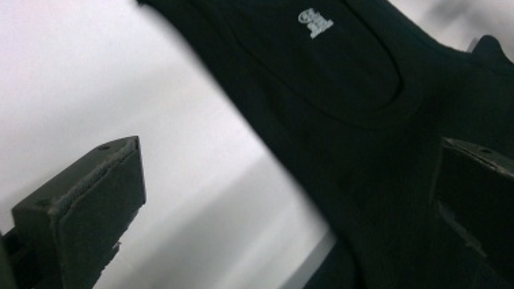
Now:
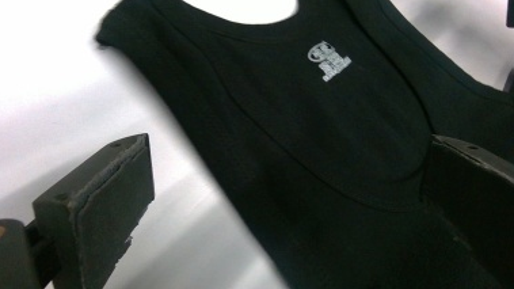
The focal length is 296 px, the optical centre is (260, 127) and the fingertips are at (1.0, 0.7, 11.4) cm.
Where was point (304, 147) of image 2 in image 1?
[296, 81]
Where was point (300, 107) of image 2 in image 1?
[293, 54]
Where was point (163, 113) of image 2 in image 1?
[192, 55]
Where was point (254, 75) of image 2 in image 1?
[256, 29]
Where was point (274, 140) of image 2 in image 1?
[274, 75]
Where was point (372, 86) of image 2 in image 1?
[350, 42]
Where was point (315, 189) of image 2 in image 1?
[305, 109]
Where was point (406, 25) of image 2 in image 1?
out of view
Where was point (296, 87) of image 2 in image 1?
[289, 40]
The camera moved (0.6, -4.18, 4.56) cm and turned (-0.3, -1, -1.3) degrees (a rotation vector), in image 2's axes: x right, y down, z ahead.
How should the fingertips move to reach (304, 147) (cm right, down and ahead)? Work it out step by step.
Match in image 1: (296, 81)
Lens distortion: small
Without the rotation = (296, 81) rotated by (0.3, 1, 1.3) degrees = (302, 80)
Shift in y = 80 − 147 = -67 px
Pixels from centre = 80 − 127 = -47 px
Depth = (focal length × move down − pixels from centre × move ahead) / shift = (296 × (-4.18) − (-47) × 4.56) / (-67) = (-1237.28 − (-214.32)) / (-67) = -1022.96 / (-67) = 15.3 cm
Right of the camera = (x − centre x) × depth / focal length = (304 − 260) × 15.3 / 296 = 2.3 cm
Down from the camera = (y − centre y) × depth / focal length = (147 − 127) × 15.3 / 296 = 1.0 cm
From the fingertips = (right, down, depth) − fingertips = (2.3, 1.0, 15.3) − (1.0, 0.7, 11.4) = (1.3, 0.3, 3.9) cm
Between the fingers? no
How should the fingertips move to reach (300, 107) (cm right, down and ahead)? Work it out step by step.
Match in image 1: (293, 54)
Lens distortion: small
Without the rotation = (293, 54) rotated by (0.3, 1, 1.3) degrees = (300, 53)
Shift in y = 53 − 107 = -54 px
Pixels from centre = 53 − 127 = -74 px
Depth = (focal length × move down − pixels from centre × move ahead) / shift = (296 × (-4.18) − (-74) × 4.56) / (-54) = (-1237.28 − (-337.44)) / (-54) = -899.84 / (-54) = 16.7 cm
Right of the camera = (x − centre x) × depth / focal length = (300 − 260) × 16.7 / 296 = 2.3 cm
Down from the camera = (y − centre y) × depth / focal length = (107 − 127) × 16.7 / 296 = -1.1 cm
From the fingertips = (right, down, depth) − fingertips = (2.3, -1.1, 16.7) − (1.0, 0.7, 11.4) = (1.3, -1.8, 5.3) cm
Between the fingers? no
